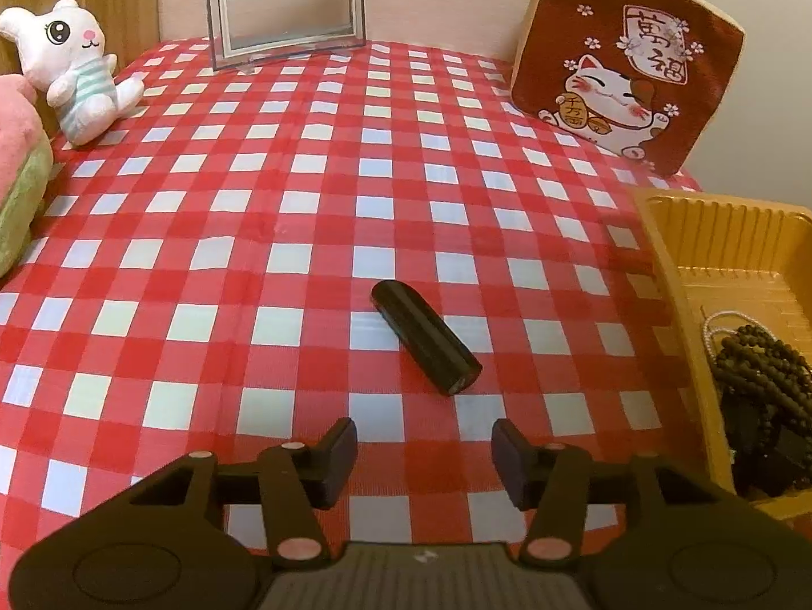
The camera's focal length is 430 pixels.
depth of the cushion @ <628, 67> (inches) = 14.2
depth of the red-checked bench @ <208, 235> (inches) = 10.0
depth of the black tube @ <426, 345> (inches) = 8.5
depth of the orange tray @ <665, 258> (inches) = 9.7
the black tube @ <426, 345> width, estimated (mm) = 26
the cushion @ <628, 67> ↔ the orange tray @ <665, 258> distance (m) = 0.268
